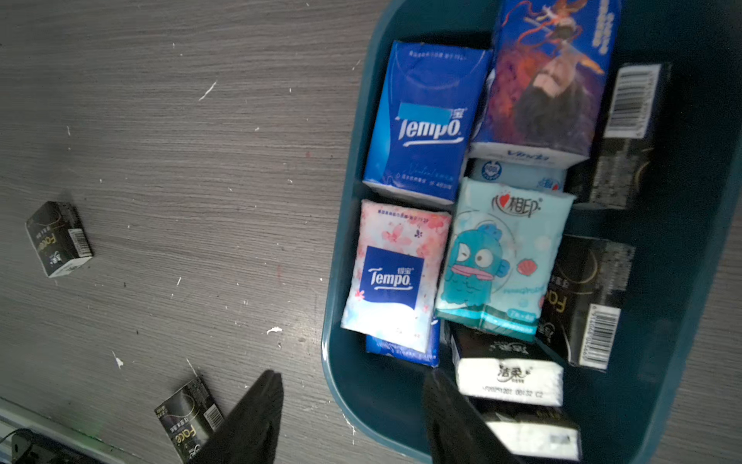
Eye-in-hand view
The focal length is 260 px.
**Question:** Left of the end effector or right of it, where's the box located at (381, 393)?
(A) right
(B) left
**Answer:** A

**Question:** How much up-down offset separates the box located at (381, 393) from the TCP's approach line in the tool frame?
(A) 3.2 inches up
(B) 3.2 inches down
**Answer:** B

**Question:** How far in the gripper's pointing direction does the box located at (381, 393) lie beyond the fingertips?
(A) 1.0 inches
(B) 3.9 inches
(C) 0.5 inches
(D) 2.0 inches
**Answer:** D

